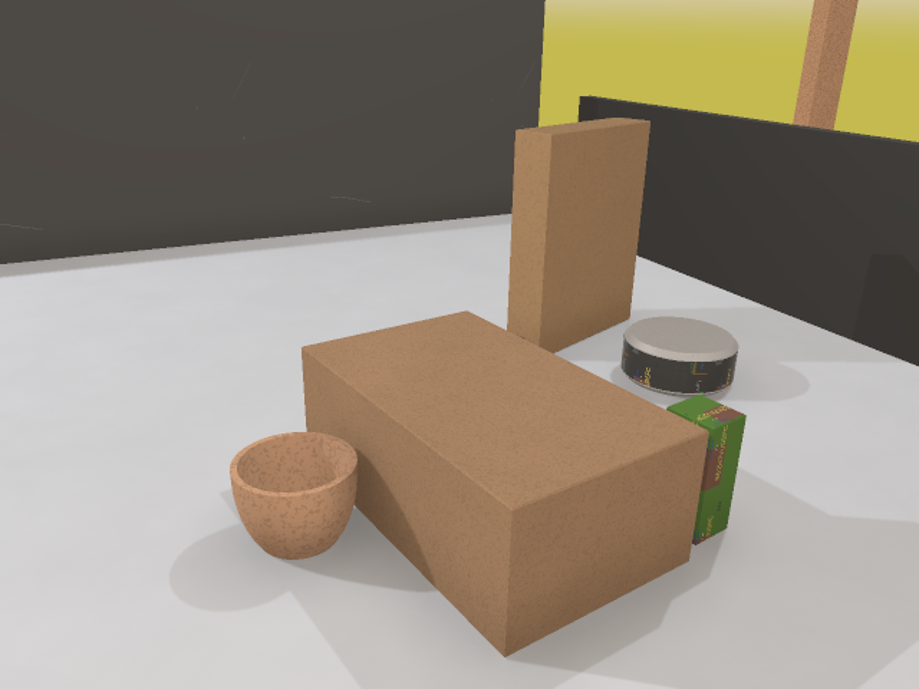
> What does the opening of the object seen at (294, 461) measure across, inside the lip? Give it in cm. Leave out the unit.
6
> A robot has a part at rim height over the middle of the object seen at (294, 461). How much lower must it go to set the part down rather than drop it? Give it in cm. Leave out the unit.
4
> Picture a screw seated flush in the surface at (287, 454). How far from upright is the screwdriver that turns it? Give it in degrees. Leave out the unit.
86
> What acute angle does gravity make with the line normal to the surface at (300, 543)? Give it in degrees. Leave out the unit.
71
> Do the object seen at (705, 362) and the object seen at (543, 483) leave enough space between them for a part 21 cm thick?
no
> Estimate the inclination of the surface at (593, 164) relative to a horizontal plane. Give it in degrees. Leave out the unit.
90
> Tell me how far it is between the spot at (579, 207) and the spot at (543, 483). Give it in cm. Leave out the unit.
34
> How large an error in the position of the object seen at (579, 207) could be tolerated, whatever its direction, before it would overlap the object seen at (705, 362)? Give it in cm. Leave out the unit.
5
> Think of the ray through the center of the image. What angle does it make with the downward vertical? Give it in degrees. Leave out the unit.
68
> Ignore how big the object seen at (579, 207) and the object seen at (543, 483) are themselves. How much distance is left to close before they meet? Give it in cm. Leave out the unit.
11
